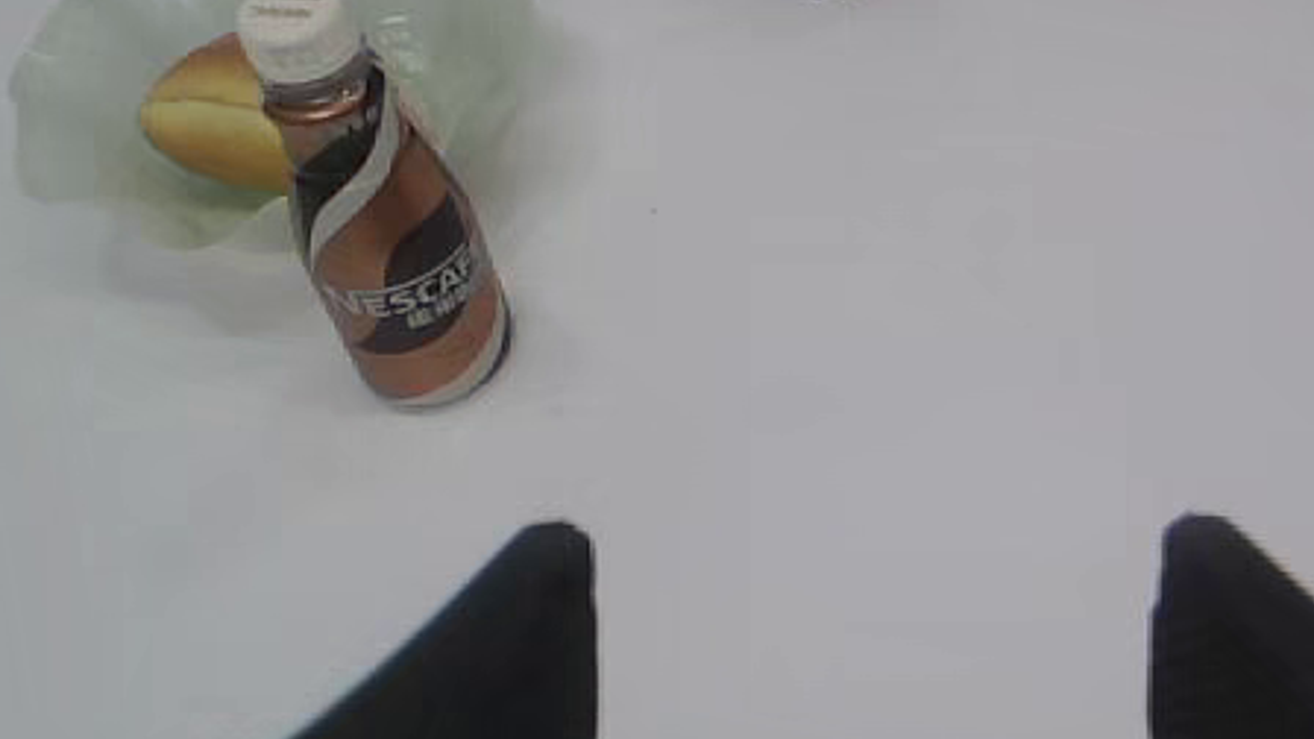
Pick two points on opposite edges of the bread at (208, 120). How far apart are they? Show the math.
Physical span ≈ 5.3 cm
Opposite edges: (180, 63), (241, 187)
Span in the image = √((241 - 180)² + (187 - 63)²) = 138 px
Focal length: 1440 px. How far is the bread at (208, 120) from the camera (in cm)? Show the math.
Depth = focal length · physical span / span in the image = 1440 · 5.3 / 138 = 55.3 cm
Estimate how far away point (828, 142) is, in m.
0.606
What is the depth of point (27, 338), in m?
0.562
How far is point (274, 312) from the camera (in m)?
0.562
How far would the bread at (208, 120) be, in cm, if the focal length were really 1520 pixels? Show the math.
Depth = focal length · physical span / span in the image = 1520 · 5.3 / 138 = 58.4 cm
